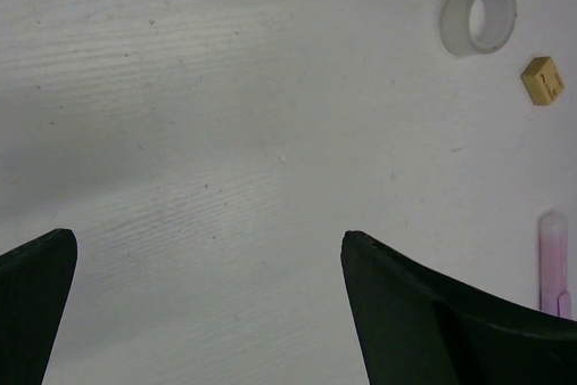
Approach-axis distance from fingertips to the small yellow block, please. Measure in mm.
Roughly 195 mm ahead of the tips.

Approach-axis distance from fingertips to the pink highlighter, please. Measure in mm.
Roughly 134 mm ahead of the tips.

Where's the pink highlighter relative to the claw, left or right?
Should be right.

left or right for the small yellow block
Right, as far as I can tell.

